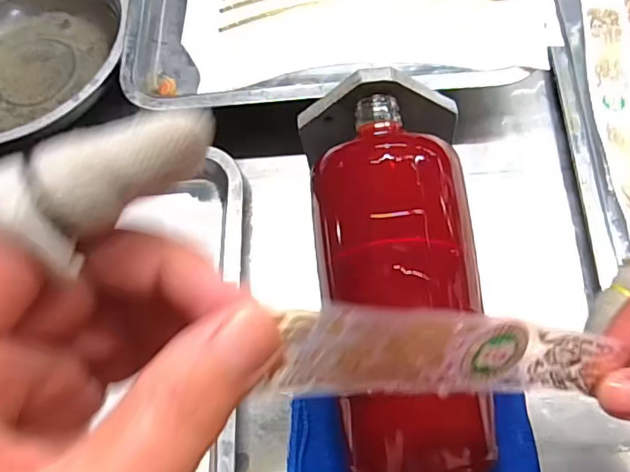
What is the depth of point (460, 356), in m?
0.168
